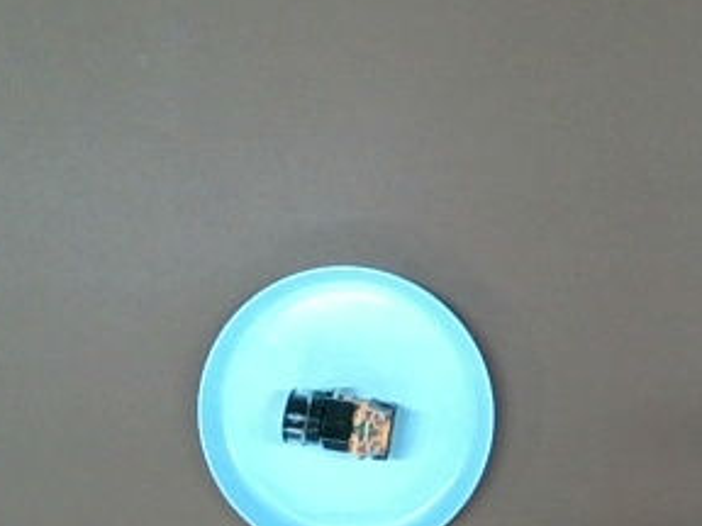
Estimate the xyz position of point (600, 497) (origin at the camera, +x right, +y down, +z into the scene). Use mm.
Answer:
(159, 149, 577)

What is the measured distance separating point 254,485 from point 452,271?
0.188m

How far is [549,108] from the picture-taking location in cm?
59.3

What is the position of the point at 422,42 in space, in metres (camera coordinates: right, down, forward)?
(0.046, -0.135, 0.608)

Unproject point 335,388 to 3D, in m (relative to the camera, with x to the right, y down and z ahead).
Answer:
(-0.009, 0.081, 0.606)

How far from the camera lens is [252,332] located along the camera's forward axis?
0.613 m

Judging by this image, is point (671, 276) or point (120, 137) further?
point (120, 137)

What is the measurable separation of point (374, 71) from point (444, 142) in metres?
0.062

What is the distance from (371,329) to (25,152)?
249 mm

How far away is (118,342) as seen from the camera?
63.5cm

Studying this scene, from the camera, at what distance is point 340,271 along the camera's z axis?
1.956ft

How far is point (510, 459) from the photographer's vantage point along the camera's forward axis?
0.588 m

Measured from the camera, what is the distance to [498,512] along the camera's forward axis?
58.8 cm

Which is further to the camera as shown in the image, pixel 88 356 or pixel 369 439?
pixel 88 356

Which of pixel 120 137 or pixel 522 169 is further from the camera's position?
pixel 120 137

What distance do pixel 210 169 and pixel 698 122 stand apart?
306mm

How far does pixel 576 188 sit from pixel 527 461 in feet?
0.574

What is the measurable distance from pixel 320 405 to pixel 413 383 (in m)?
0.061

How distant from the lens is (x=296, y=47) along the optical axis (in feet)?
2.040

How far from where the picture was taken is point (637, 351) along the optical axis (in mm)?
578

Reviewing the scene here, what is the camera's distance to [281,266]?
2.031 feet
